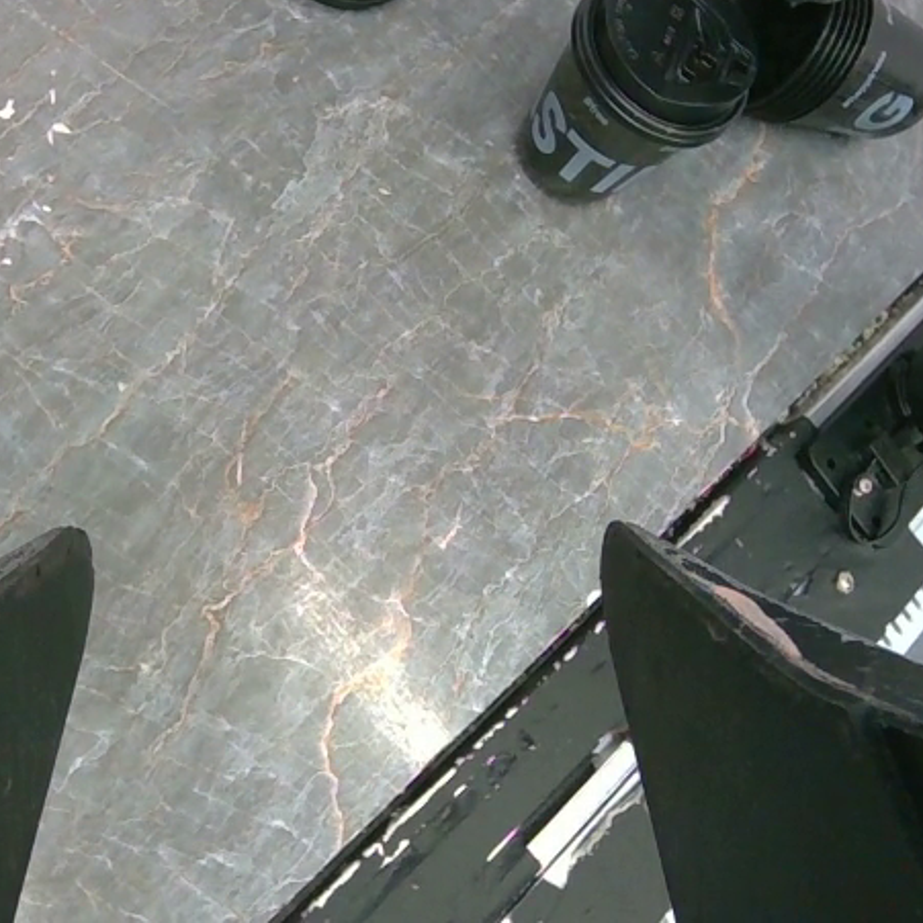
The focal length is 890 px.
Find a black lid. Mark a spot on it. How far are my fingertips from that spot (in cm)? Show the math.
Where the fingertips would meet: at (342, 545), depth ~ 14.9 cm
Black lid: at (674, 33), depth ~ 39.9 cm
Ahead = object depth - fingertip depth = 39.9 - 14.9 = 25.0 cm
Right of the fingertips ~ 14.8 cm
Down from the fingertips ~ -20.1 cm
Total distance = sqrt(ahead**2 + right**2 + down**2) = sqrt(25.0**2 + 14.8**2 + (-20.1)**2) = 35.3 cm
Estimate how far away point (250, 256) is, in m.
0.421
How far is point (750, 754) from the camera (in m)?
0.093
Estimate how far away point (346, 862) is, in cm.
36.4
